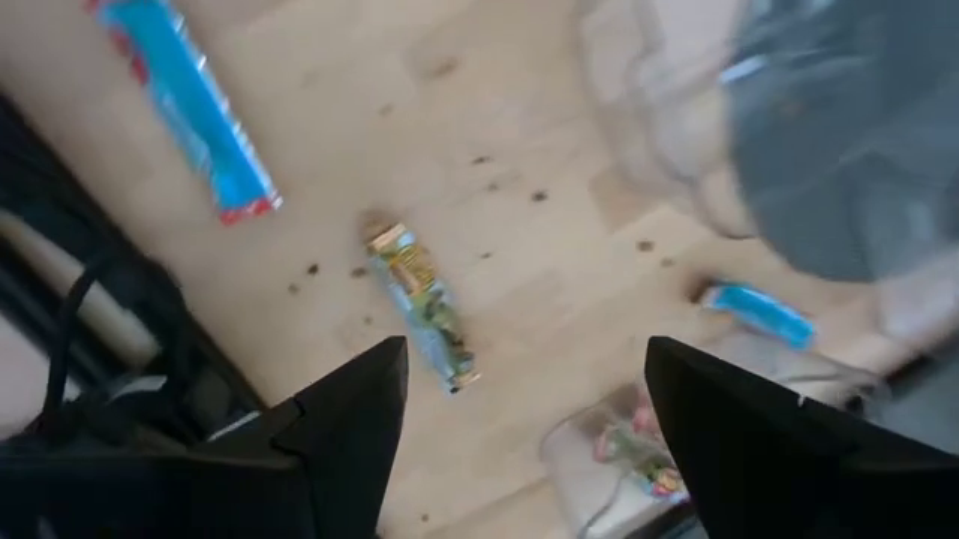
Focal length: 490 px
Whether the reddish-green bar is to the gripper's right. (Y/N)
N
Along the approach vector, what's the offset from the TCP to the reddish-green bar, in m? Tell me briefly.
Measured along the approach axis, the fingertips are short of the reddish-green bar by 0.216m.
